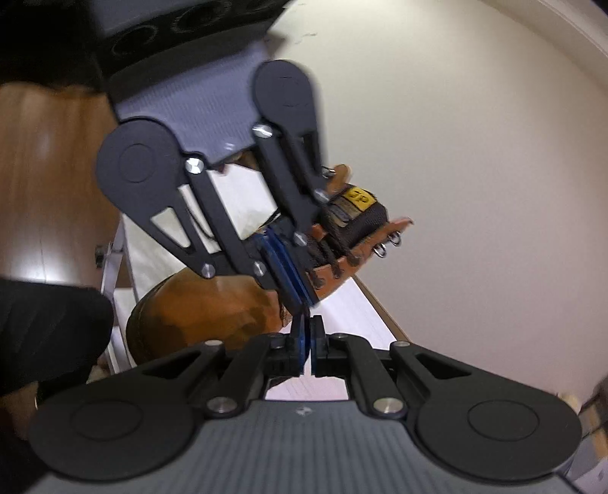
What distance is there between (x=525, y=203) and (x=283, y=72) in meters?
1.711

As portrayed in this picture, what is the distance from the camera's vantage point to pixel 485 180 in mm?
1380

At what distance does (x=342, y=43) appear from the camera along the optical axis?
1.734m

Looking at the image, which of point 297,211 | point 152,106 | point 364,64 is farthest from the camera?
point 364,64

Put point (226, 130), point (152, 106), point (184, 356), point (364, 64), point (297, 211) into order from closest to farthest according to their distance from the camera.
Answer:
1. point (184, 356)
2. point (152, 106)
3. point (226, 130)
4. point (297, 211)
5. point (364, 64)

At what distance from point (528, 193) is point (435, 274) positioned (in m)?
0.785

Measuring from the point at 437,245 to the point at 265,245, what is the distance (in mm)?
1677

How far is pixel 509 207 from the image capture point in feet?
4.318

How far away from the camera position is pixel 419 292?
1.721 m

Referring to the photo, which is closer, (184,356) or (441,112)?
(184,356)

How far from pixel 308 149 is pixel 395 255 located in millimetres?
1727

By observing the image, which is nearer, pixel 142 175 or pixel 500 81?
pixel 142 175

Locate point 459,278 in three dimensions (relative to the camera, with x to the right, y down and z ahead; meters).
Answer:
(0.929, 0.101, 1.556)

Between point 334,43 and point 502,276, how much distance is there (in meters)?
2.084

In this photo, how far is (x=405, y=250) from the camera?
5.722ft

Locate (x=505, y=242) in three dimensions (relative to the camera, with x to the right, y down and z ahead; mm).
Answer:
(1155, -115, 1362)

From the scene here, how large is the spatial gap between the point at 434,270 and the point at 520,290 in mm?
575

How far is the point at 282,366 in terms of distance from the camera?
0.310 ft

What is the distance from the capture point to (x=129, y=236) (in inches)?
12.52

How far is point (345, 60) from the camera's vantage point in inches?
68.91

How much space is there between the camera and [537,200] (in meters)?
1.203

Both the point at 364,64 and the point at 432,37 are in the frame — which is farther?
the point at 364,64

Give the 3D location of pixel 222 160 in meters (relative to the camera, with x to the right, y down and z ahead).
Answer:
(-0.041, -0.050, 0.129)
